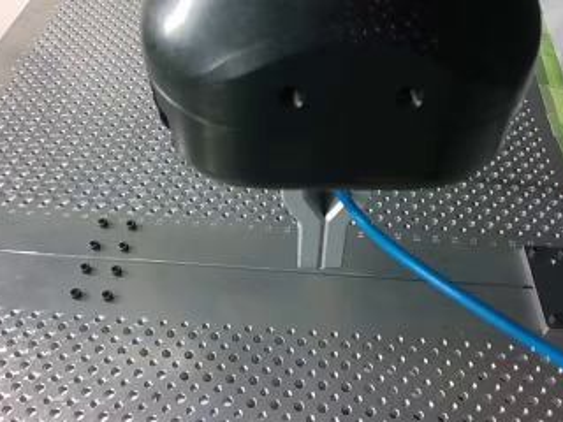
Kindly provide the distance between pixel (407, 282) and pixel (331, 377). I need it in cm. 13.1
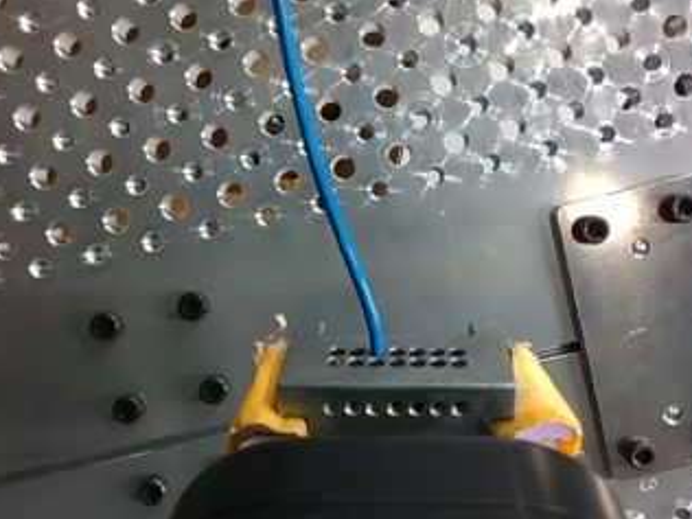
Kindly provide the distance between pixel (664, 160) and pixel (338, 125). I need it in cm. 11.3
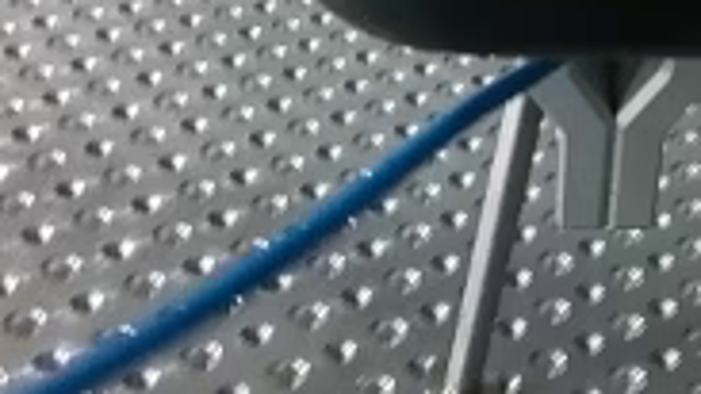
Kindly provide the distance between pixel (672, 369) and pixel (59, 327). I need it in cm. 14.7
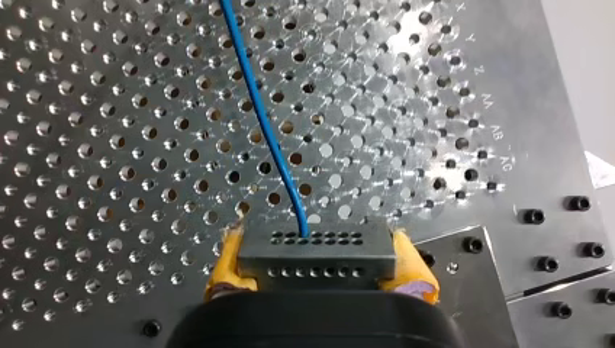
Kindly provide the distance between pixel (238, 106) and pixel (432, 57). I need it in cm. 12.2
